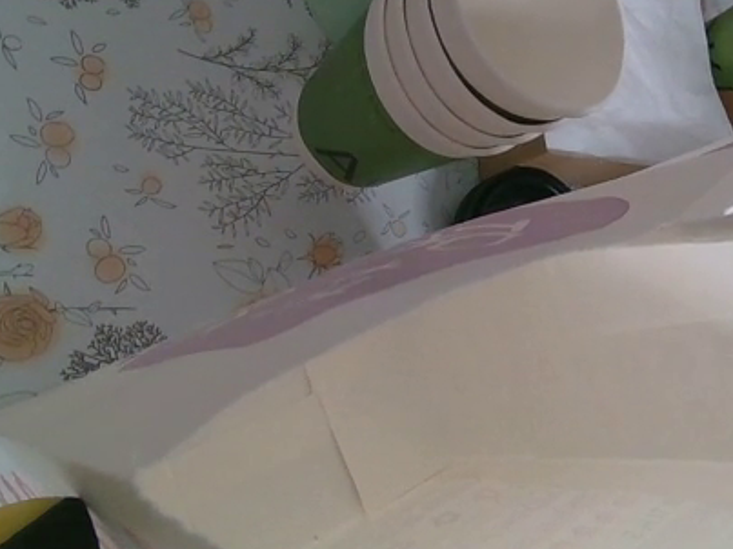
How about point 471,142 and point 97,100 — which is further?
point 97,100

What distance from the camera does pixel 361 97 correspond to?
0.968 ft

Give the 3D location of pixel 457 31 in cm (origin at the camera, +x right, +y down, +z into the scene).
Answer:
(3.0, -8.1, 23.3)

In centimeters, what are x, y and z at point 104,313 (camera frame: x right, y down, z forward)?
(-11.1, 1.7, 31.1)

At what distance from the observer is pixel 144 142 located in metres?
0.331

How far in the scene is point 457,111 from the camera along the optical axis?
0.260 meters

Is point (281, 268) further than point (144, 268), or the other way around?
point (281, 268)

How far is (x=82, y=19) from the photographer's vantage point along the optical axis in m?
0.326

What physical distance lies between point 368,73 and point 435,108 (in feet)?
0.123

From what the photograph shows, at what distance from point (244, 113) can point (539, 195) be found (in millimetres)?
172

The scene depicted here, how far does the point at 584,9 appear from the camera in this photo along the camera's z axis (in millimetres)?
273

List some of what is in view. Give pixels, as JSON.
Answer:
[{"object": "white paper bag", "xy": [602, 377]}]

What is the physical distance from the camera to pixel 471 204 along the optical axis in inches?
15.72

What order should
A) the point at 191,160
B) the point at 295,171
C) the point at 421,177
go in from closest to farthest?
the point at 191,160 → the point at 295,171 → the point at 421,177

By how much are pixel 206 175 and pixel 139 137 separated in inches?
1.34

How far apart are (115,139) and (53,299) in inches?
2.99

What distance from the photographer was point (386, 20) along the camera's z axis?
26.7 centimetres

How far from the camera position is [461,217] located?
1.305ft
